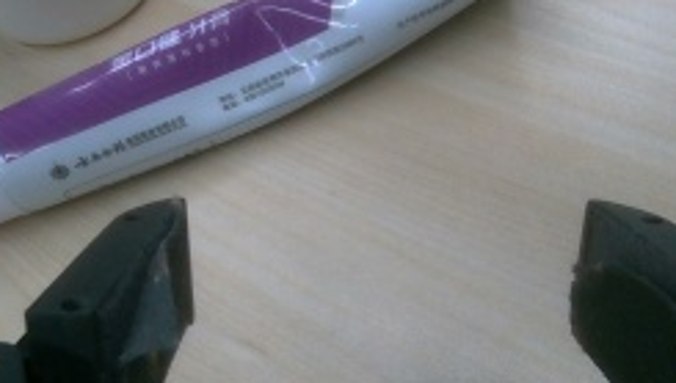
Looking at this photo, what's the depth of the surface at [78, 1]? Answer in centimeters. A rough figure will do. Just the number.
21
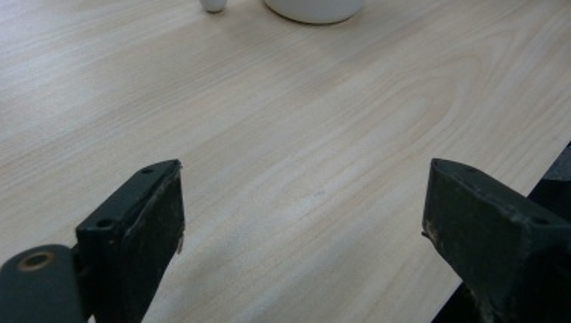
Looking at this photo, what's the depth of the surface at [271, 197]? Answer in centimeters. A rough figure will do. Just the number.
13
